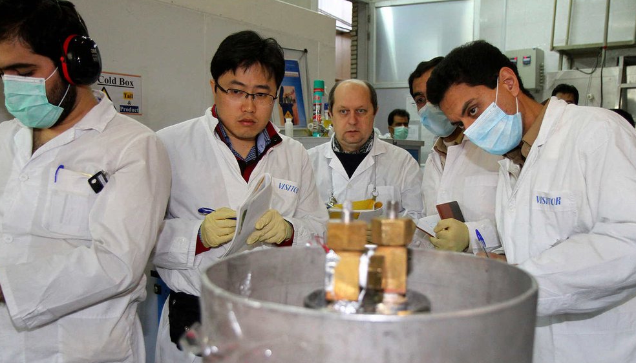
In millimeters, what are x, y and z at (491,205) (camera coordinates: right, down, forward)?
(645, 89, 1881)

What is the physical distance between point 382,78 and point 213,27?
444 centimetres

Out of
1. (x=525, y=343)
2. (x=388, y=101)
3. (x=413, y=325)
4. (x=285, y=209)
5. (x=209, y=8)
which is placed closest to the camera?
(x=413, y=325)

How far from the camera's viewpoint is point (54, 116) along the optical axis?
1.33 m

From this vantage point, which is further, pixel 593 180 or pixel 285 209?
pixel 285 209

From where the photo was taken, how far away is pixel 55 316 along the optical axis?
3.94 feet

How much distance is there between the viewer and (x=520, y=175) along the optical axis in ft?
4.71

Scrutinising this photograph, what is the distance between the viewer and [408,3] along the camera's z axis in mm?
6578

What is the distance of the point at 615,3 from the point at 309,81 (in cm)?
406

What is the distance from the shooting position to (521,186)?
4.65ft

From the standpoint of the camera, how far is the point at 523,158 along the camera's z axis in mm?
1607

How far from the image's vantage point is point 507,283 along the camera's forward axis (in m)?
0.72

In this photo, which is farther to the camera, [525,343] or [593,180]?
[593,180]

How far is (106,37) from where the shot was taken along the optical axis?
7.22 feet

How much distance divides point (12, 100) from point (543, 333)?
1.53 m

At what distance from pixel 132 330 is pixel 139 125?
58 cm

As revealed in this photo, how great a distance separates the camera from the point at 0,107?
1838 millimetres

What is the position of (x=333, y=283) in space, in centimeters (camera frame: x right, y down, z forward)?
(2, 13, 66)

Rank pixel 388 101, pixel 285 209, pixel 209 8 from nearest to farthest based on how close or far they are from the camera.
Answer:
pixel 285 209 → pixel 209 8 → pixel 388 101

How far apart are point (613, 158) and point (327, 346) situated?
1.01m

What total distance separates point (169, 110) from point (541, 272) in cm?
195

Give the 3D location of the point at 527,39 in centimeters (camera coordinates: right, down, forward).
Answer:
(259, -176, 629)
